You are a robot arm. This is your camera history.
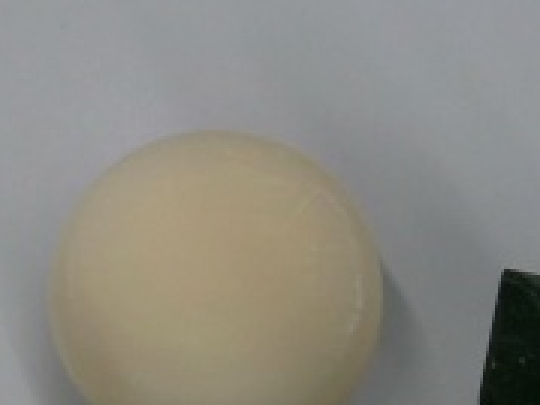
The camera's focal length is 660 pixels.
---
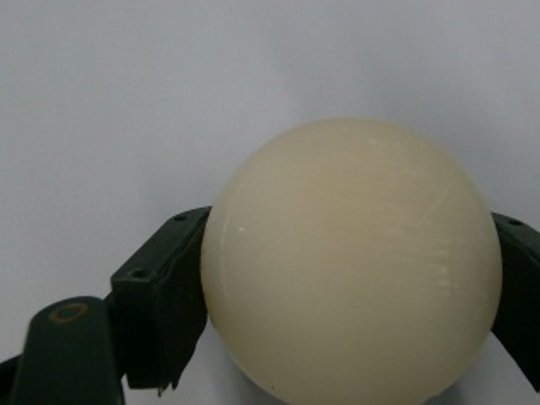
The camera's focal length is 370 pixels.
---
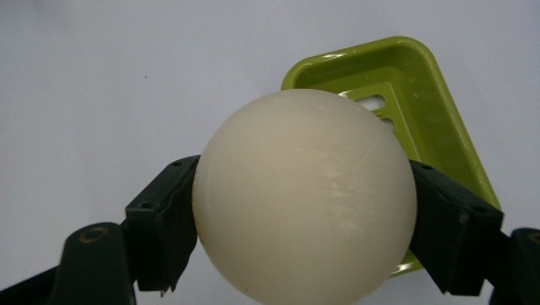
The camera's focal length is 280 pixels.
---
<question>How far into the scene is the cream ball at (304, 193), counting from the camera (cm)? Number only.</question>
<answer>7.1</answer>
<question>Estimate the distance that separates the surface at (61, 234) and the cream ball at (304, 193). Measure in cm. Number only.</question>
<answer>19.2</answer>
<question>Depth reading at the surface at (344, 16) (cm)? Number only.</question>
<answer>21.2</answer>
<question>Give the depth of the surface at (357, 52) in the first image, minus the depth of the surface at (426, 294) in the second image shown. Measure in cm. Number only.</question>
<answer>11.7</answer>
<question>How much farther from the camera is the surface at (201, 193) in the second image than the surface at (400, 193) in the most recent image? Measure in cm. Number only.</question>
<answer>4.0</answer>
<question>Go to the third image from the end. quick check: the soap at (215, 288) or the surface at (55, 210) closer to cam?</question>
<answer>soap at (215, 288)</answer>
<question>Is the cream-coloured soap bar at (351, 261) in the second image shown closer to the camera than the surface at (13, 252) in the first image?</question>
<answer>yes</answer>
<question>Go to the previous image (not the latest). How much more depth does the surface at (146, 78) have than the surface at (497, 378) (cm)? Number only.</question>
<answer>2.6</answer>
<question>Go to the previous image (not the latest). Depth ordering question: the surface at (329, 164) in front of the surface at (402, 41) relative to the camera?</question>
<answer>yes</answer>
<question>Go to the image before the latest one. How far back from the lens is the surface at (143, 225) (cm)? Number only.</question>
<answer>11.5</answer>
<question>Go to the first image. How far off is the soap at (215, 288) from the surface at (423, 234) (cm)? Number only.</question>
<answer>6.3</answer>
